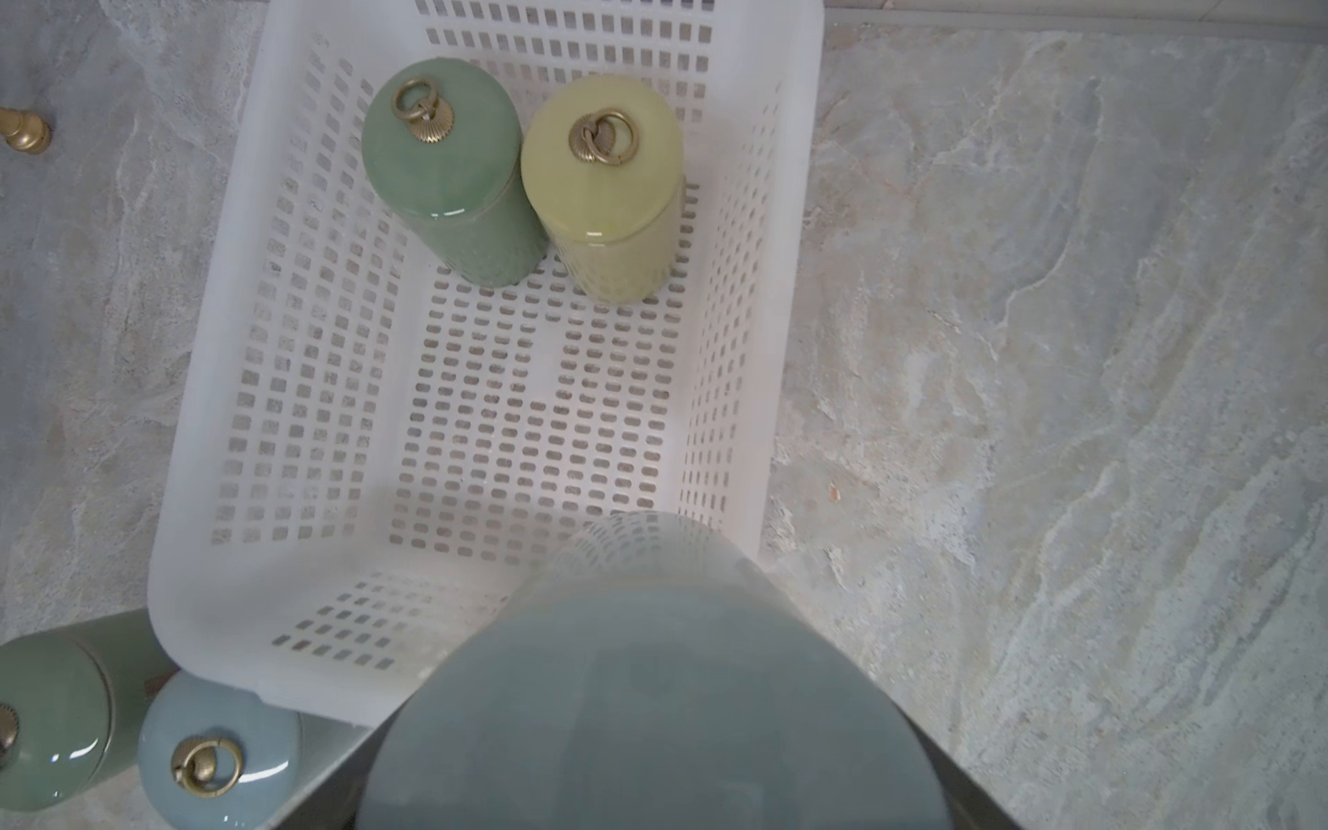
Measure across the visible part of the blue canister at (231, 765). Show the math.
Real size: about 7.8 cm
Edge pixels: (139, 738), (295, 785)
Apparent size = sqrt((295 - 139)^2 + (785 - 738)^2) = 163 px
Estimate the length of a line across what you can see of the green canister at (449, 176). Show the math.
Real size: about 7.3 cm
Edge pixels: (378, 194), (519, 160)
Apparent size = sqrt((519 - 378)^2 + (194 - 160)^2) = 145 px
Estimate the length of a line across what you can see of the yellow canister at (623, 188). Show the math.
Real size: about 7.6 cm
Edge pixels: (527, 193), (683, 185)
Apparent size = sqrt((683 - 527)^2 + (193 - 185)^2) = 156 px
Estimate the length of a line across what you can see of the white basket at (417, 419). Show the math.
Real size: about 27.1 cm
Edge pixels: (201, 310), (779, 388)
Apparent size = sqrt((779 - 201)^2 + (388 - 310)^2) = 583 px
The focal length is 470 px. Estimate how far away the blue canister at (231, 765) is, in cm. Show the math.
Depth = focal length * real size / apparent size = 470 * 7.8 / 163 = 22.5 cm
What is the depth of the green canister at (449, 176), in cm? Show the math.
Depth = focal length * real size / apparent size = 470 * 7.3 / 145 = 23.7 cm
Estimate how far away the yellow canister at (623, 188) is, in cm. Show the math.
Depth = focal length * real size / apparent size = 470 * 7.6 / 156 = 22.9 cm
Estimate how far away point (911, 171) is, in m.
0.314
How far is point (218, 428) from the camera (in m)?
0.224
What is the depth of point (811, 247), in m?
0.313
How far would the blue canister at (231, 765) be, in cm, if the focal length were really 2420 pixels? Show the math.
Depth = focal length * real size / apparent size = 2420 * 7.8 / 163 = 115.8 cm
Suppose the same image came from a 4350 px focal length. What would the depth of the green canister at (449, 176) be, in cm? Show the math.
Depth = focal length * real size / apparent size = 4350 * 7.3 / 145 = 219.0 cm
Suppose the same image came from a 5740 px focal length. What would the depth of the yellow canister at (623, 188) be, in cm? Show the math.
Depth = focal length * real size / apparent size = 5740 * 7.6 / 156 = 279.6 cm
